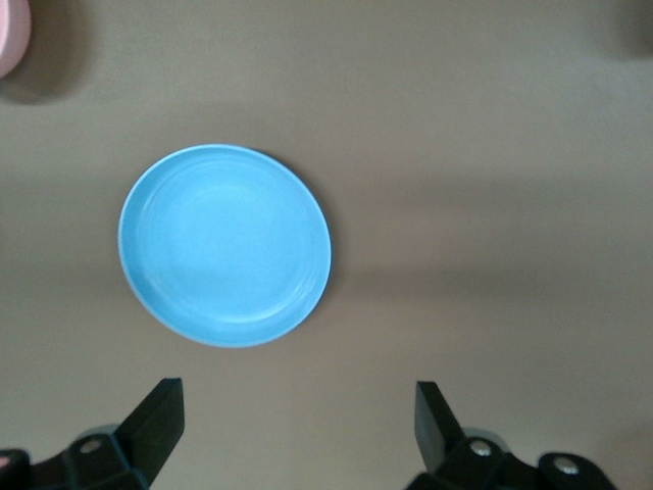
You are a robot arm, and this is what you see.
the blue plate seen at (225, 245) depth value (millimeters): 383
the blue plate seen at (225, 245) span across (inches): 7.9
